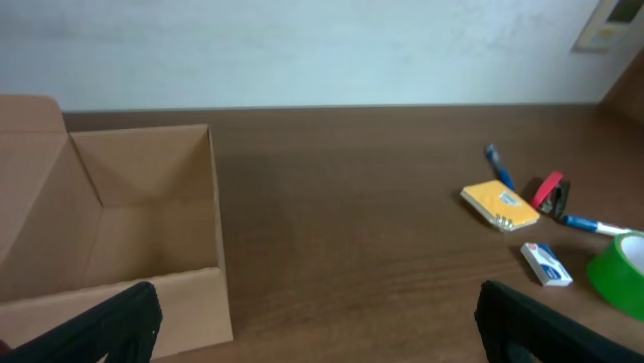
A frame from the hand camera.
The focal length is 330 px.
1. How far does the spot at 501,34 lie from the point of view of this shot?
649 mm.
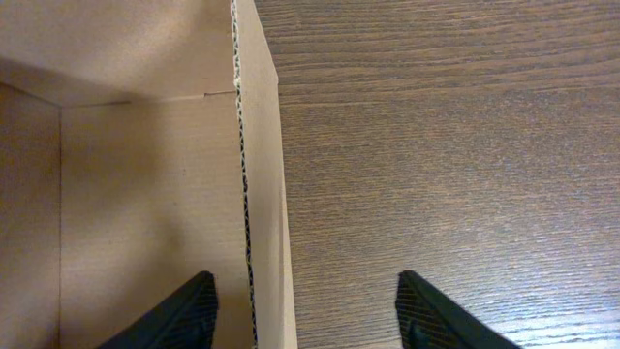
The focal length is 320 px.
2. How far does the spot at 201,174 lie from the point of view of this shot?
184 mm.
